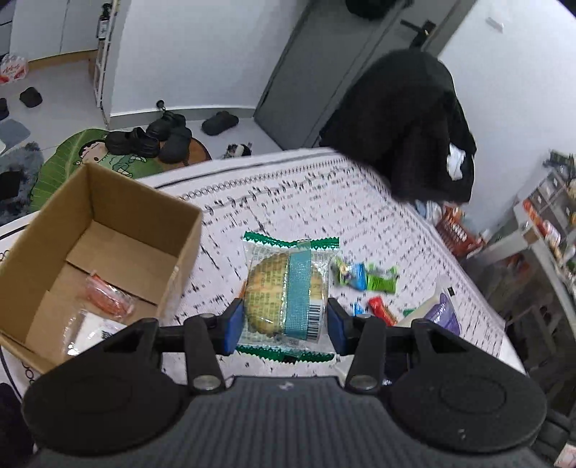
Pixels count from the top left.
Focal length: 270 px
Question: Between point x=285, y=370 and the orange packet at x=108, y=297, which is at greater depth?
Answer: point x=285, y=370

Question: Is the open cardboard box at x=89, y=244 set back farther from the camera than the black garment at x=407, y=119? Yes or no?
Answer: no

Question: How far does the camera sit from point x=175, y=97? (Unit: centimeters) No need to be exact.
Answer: 112 centimeters

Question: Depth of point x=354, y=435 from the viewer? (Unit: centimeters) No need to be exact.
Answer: 4 centimeters

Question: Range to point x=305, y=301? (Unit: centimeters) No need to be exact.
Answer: 14 centimeters

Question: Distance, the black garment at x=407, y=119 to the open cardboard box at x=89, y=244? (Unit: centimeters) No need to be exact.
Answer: 63 centimeters

